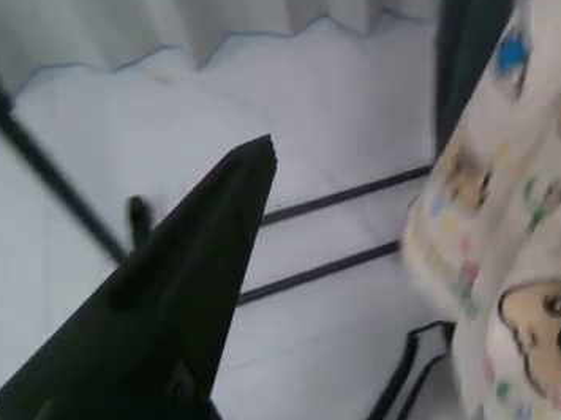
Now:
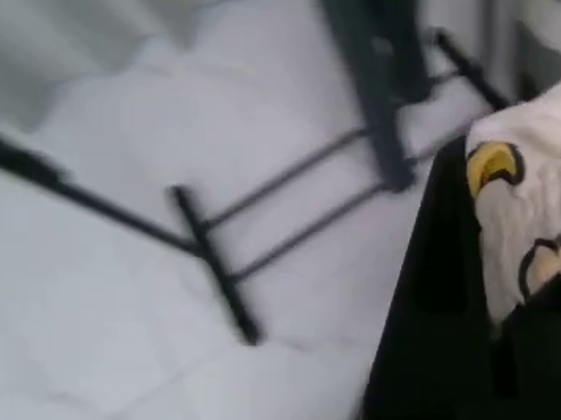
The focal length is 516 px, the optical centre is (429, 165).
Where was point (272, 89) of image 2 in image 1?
[281, 127]
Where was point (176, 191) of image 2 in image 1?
[134, 201]
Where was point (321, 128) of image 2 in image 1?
[324, 179]
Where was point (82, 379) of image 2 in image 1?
out of view
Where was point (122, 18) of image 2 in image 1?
[148, 17]
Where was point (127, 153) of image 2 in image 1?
[96, 153]
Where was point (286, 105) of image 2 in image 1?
[292, 146]
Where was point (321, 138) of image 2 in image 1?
[321, 188]
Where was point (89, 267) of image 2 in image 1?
out of view
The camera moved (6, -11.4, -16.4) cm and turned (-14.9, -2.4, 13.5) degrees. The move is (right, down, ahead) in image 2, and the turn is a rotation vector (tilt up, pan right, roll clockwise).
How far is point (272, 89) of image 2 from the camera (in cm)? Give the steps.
In image 1: (281, 127)
Lens distortion: small
With the camera's turn undone = (281, 127) rotated by (14.9, 2.4, -13.5) degrees = (277, 24)
Parallax in y = 24 - 89 = -65 px
Pixels from centre = 24 - 165 = -141 px
Depth = (focal length × move down - pixels from centre × move ahead) / parallax = (516 × (-11.4) - (-141) × (-16.4)) / (-65) = (-5882.4 - 2312.4) / (-65) = -8194.8 / (-65) = 126.1 cm
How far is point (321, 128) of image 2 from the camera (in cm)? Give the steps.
In image 1: (324, 179)
Lens distortion: small
With the camera's turn undone = (324, 179) rotated by (14.9, 2.4, -13.5) degrees = (335, 67)
Parallax in y = 67 - 128 = -61 px
Pixels from centre = 67 - 165 = -98 px
Depth = (focal length × move down - pixels from centre × move ahead) / parallax = (516 × (-11.4) - (-98) × (-16.4)) / (-61) = (-5882.4 - 1607.2) / (-61) = -7489.6 / (-61) = 122.8 cm
